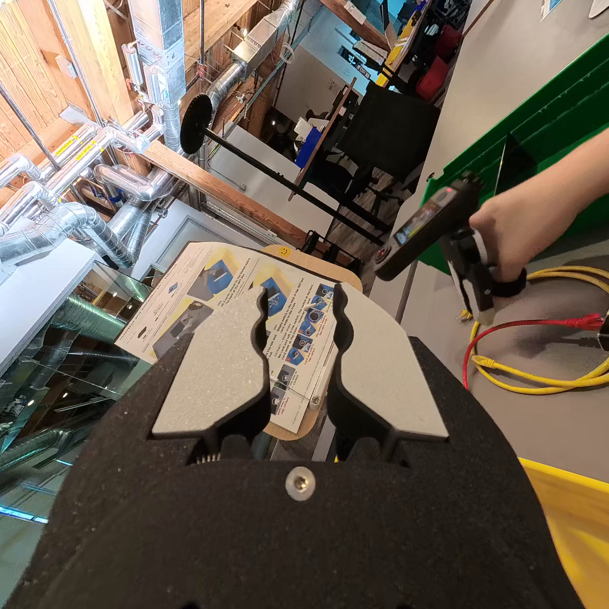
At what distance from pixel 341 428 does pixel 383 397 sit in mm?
17

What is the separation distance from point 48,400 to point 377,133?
19.358ft

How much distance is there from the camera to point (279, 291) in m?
0.507

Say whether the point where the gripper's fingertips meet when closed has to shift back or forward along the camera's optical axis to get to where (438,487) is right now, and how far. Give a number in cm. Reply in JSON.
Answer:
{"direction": "back", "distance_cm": 9.5}

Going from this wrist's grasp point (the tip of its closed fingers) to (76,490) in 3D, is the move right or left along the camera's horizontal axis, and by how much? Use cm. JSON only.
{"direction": "left", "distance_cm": 4.4}

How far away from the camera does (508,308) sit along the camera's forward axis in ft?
1.176

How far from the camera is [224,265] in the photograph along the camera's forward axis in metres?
0.535

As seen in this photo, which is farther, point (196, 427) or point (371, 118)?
point (371, 118)

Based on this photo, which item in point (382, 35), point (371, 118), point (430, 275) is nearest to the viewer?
point (430, 275)

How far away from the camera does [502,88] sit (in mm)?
735

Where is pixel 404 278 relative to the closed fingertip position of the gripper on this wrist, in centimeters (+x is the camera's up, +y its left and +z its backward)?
(5.7, -25.1, -49.3)

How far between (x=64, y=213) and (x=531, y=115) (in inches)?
120.76

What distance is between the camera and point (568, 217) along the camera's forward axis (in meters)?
0.233

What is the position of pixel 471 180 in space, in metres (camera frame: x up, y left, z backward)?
(0.119, -0.159, -0.243)

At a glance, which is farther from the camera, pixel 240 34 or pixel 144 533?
pixel 240 34

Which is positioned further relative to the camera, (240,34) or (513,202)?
(240,34)

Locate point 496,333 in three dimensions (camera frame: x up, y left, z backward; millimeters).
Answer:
(-40, -268, -356)

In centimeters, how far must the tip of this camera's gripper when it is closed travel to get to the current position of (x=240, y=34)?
658.6

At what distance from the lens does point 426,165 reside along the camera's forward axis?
963 millimetres

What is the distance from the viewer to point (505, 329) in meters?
0.346

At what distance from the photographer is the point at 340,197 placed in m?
2.677

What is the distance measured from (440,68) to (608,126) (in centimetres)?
472.2

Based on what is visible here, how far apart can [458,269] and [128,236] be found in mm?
3911

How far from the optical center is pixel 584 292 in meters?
0.288

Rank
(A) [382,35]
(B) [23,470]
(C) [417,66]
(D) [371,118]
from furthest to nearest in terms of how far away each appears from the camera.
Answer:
1. (A) [382,35]
2. (B) [23,470]
3. (C) [417,66]
4. (D) [371,118]

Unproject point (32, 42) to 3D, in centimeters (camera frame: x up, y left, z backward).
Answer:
(211.1, 219.2, -205.7)

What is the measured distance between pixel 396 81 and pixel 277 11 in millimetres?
2818
